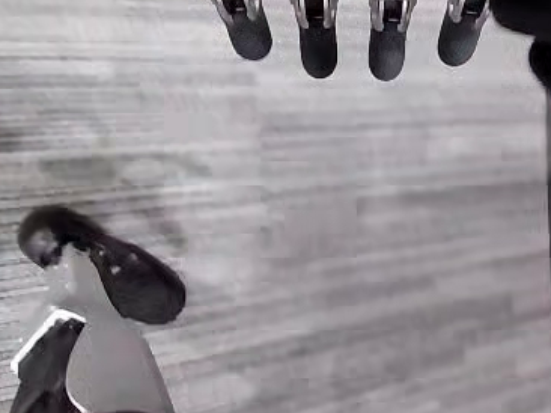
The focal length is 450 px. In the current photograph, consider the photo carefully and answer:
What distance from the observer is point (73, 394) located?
30.1 centimetres

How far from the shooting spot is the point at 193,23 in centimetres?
58.0

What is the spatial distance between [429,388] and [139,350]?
0.472m

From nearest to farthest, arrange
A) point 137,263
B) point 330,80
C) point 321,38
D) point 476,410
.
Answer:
point 321,38 → point 137,263 → point 330,80 → point 476,410

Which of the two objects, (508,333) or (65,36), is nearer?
(65,36)

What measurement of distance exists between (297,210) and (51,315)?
0.297m

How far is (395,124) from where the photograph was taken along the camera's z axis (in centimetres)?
63.0

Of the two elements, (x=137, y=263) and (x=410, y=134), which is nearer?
(x=137, y=263)

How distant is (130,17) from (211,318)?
37.2 centimetres

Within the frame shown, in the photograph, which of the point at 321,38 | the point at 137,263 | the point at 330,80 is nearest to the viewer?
the point at 321,38

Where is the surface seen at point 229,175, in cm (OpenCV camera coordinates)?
(-5.5, -4.0, 59.9)

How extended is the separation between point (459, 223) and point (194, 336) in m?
0.393

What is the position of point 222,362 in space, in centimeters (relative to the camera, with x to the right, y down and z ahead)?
(-6.1, 19.1, 60.6)

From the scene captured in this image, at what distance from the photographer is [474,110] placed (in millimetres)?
648

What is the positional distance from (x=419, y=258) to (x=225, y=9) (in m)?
0.561

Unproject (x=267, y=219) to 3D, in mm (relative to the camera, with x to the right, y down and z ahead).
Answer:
(-8, 16, 607)

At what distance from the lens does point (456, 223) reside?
2.128ft

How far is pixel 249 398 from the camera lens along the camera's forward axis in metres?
0.613

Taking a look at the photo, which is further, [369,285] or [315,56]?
[369,285]

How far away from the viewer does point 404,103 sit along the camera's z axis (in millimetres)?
631

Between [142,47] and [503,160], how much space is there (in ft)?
1.731

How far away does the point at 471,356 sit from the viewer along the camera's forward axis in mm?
660

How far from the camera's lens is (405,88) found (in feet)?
2.066
